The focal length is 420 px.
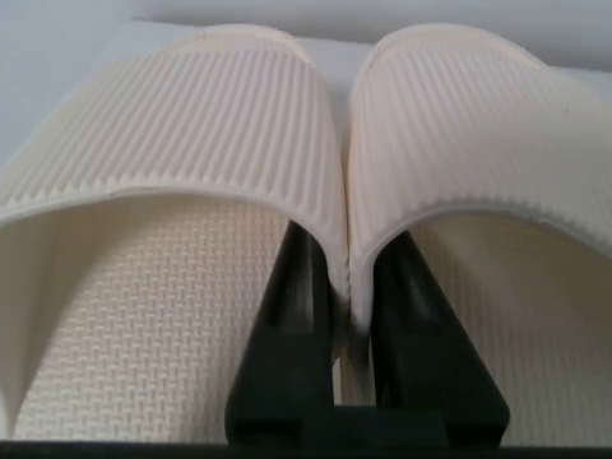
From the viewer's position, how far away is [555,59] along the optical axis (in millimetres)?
263

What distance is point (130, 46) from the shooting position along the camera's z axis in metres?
0.322

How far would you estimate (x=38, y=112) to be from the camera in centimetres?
43.7

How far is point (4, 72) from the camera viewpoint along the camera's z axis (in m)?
0.393

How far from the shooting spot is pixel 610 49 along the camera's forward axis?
250 millimetres

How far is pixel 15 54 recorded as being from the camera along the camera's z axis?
1.212 ft

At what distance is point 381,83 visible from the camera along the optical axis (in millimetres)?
139

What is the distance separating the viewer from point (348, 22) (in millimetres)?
276
